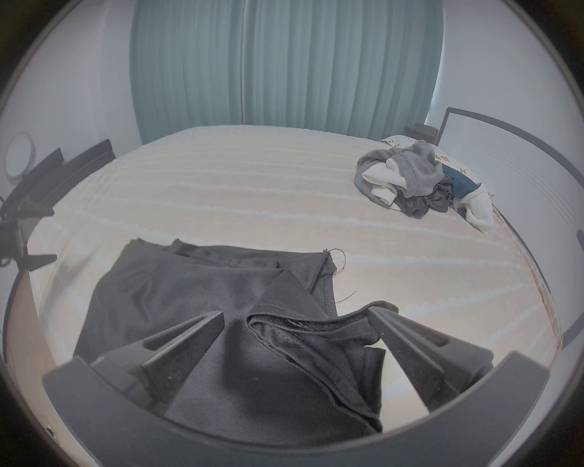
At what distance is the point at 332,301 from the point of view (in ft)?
0.505

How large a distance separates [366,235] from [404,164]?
174mm

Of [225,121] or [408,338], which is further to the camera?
[225,121]

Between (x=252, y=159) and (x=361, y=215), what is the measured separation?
1.140 feet

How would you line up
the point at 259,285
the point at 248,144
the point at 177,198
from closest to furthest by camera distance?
the point at 259,285, the point at 177,198, the point at 248,144

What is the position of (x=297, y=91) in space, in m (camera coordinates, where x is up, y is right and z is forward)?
(1.218, 0.046, 1.065)

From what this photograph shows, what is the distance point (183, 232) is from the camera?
0.679ft

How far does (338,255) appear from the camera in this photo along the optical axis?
0.202 metres

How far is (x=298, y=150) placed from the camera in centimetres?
53.1

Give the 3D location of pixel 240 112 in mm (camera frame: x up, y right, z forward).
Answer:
(1152, -490, 1237)

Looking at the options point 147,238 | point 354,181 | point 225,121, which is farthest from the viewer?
point 225,121

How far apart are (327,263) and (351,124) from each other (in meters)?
1.516

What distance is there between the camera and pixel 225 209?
0.252 meters

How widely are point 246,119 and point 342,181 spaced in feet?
4.743

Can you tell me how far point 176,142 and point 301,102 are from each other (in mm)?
1066

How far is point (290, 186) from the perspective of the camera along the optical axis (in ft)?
1.069

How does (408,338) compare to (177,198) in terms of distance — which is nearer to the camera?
(408,338)

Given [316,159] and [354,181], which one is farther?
[316,159]

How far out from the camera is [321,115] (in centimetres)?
118.4

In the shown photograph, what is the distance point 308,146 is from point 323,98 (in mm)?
936

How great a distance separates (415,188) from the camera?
0.245 m

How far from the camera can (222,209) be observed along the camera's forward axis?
0.830 ft

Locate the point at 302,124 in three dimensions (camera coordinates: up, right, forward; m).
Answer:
(0.993, 0.094, 1.264)
